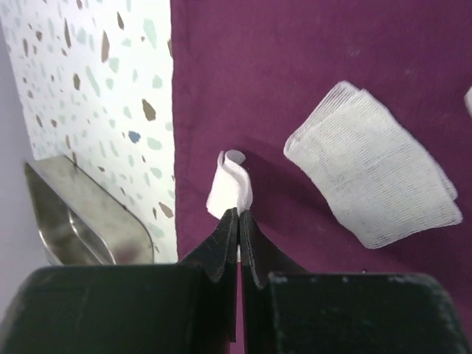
Operator: Can you estimate how wide the gauze square at (373, 184) actually is, in inches?
Robot: 2.0 in
